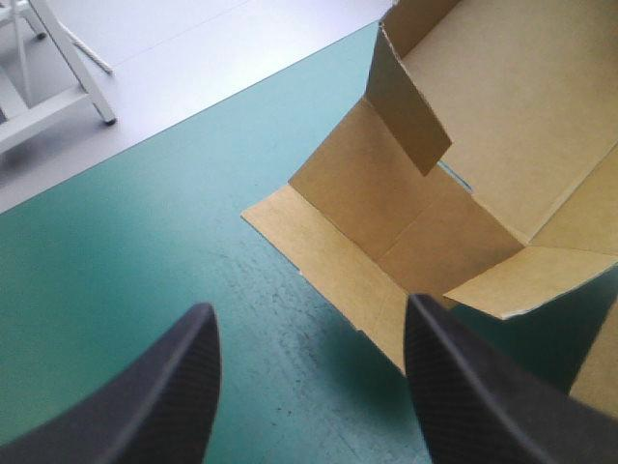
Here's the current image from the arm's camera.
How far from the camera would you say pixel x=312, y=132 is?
approx. 659 millimeters
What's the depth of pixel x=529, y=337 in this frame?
approx. 443 millimeters
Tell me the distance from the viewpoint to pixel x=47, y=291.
approx. 563 millimeters
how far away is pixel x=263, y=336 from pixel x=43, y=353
approx. 238 millimeters
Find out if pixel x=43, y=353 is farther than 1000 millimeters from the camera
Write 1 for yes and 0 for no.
0
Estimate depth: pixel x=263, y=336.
approx. 484 millimeters
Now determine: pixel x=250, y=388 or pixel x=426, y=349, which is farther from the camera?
pixel x=250, y=388
